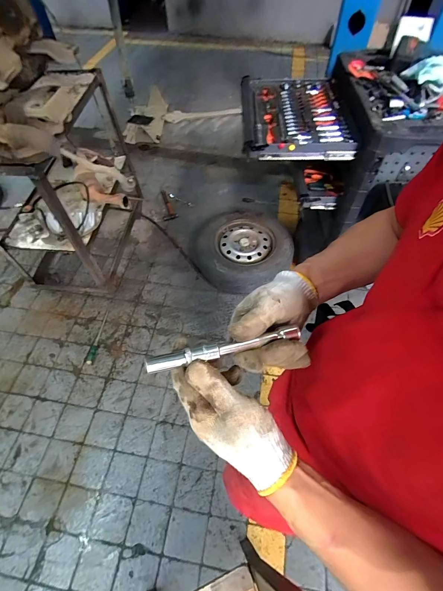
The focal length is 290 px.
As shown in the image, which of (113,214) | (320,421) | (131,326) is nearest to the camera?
(320,421)

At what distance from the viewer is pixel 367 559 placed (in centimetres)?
27.4

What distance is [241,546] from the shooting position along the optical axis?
1.13 metres

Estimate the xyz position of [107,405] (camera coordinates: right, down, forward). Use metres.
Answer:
(-0.556, 0.534, 1.434)

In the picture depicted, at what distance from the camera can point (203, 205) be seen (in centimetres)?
224.3

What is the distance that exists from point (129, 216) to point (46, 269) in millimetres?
648

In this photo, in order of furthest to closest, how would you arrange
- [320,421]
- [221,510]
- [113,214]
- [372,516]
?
[113,214] > [221,510] > [320,421] > [372,516]

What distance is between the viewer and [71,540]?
1.17m

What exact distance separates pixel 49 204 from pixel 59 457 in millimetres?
1106

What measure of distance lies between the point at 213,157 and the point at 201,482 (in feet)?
7.90

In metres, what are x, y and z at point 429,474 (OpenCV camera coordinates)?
(0.164, 0.142, 0.232)

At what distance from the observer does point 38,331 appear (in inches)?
65.34

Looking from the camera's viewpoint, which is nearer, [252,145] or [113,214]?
[252,145]

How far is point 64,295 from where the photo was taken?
1.79 metres

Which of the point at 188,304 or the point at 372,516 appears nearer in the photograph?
the point at 372,516

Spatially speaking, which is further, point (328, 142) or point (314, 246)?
point (314, 246)

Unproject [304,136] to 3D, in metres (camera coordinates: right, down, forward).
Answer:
(0.322, -0.615, 1.137)

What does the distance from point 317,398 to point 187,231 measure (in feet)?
6.02

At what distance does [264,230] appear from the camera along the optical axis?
186.0 centimetres

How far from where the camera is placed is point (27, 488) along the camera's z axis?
125.4 cm

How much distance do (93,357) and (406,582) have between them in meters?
1.55

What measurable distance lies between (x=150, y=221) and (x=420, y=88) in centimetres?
163.1

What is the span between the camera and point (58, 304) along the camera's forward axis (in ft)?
5.77
